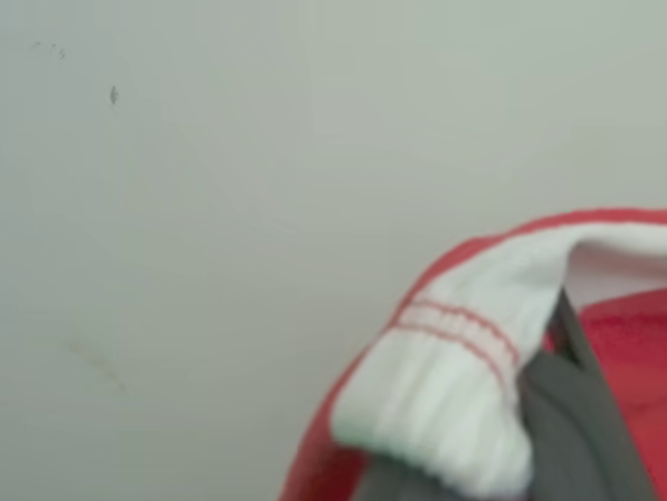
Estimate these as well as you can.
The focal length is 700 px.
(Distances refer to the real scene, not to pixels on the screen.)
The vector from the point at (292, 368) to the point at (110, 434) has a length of 10.6 centimetres.
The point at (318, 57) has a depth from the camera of 36.9 centimetres.
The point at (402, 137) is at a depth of 41.2 centimetres.
